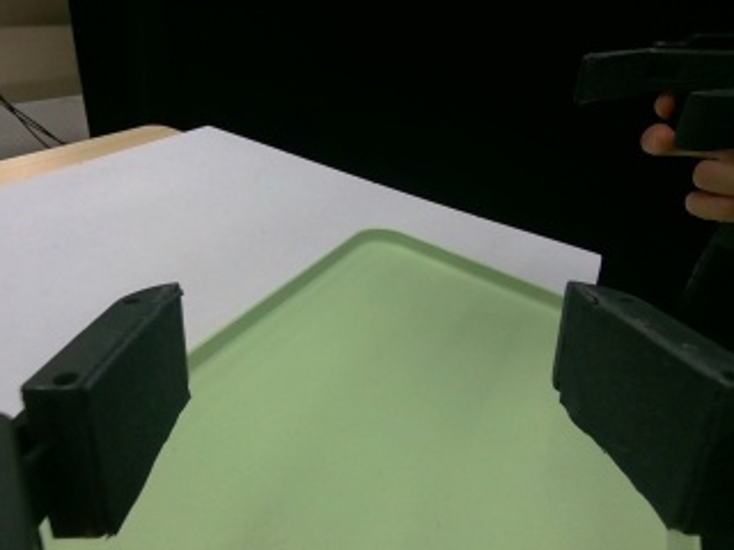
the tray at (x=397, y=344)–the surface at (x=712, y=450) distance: 28.7 cm
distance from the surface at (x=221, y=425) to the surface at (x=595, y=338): 22.3 cm
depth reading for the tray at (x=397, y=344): 35.2 cm
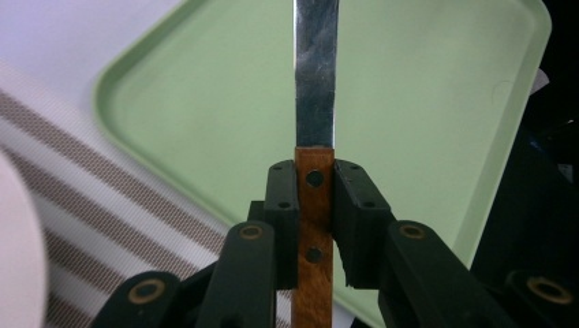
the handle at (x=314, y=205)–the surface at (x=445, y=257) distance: 4.2 cm
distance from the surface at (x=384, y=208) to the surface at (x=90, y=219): 16.7 cm
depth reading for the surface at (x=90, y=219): 16.7 cm
